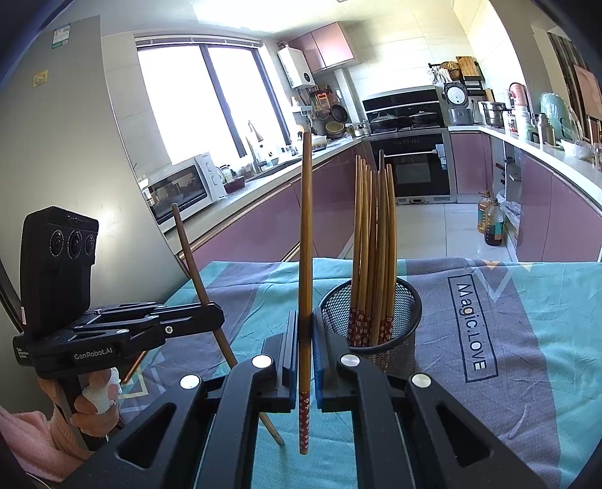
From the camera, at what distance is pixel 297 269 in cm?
44.6

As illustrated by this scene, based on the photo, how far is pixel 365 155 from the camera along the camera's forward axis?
2.228m

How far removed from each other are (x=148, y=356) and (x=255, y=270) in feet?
1.005

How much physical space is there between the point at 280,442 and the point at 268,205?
1.014 m

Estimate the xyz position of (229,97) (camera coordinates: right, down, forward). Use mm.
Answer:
(-649, -1470, 1625)

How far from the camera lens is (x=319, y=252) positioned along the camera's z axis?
146.5 centimetres

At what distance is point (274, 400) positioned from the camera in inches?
2.61

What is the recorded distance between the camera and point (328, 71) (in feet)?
7.043

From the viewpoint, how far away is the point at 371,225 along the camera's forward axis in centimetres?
20.5

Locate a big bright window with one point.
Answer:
[203, 98]

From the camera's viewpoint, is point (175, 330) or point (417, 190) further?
point (417, 190)

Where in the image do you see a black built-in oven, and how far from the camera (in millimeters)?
(414, 169), 2061 millimeters

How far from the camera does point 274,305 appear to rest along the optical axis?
38.3 centimetres

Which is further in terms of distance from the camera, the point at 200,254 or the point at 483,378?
the point at 200,254

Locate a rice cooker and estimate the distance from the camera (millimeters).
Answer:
(457, 104), 1594 millimeters

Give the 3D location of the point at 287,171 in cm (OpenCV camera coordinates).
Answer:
(-7.7, -48.2, 118.3)

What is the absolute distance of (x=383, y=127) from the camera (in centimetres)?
210.3

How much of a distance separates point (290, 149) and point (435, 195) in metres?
1.601

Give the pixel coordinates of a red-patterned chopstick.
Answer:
(305, 263)

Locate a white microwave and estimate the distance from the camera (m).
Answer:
(181, 192), 0.890 m

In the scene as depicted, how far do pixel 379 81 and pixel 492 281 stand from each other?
291.0 centimetres
